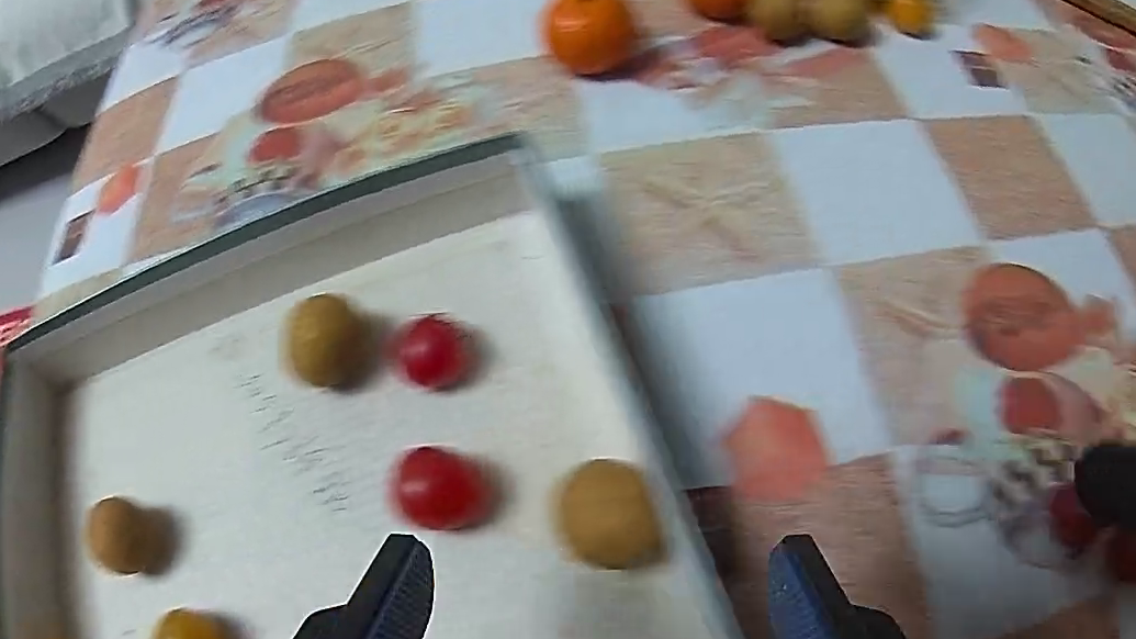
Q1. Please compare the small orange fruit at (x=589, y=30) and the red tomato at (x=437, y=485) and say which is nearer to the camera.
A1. the red tomato

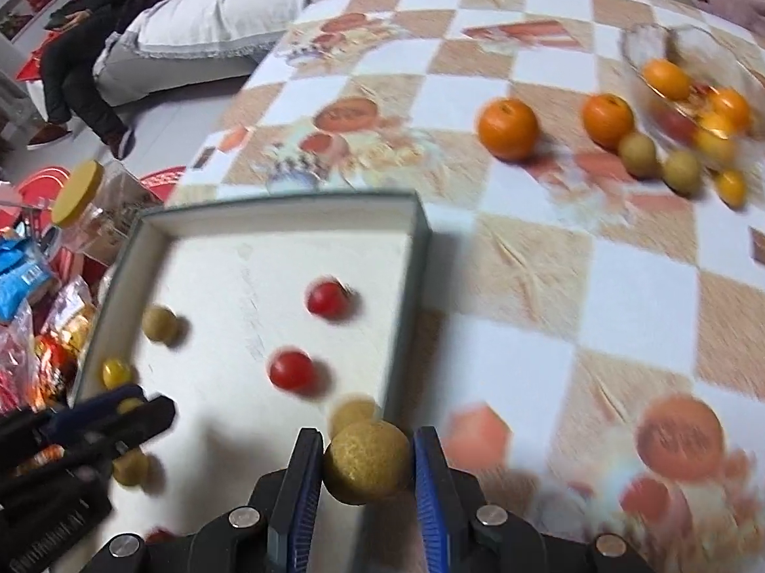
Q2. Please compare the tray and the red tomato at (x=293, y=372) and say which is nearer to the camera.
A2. the red tomato

